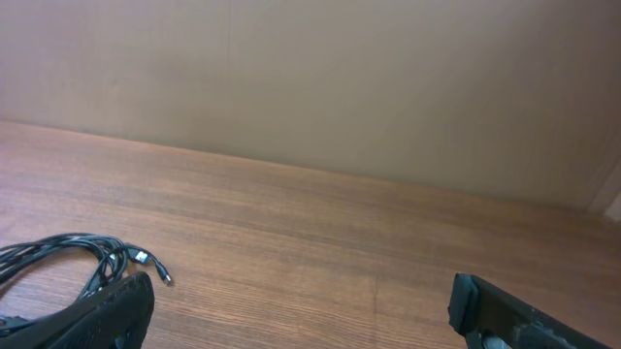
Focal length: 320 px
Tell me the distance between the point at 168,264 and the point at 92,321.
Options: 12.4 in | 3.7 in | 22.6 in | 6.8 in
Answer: 12.4 in
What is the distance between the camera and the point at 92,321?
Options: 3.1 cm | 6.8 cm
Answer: 6.8 cm
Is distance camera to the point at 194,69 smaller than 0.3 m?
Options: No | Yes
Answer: No
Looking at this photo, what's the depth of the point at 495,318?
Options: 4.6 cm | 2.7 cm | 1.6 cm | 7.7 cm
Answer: 7.7 cm
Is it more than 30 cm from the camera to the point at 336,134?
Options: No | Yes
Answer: Yes
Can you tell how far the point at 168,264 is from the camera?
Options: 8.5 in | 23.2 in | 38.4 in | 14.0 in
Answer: 14.0 in
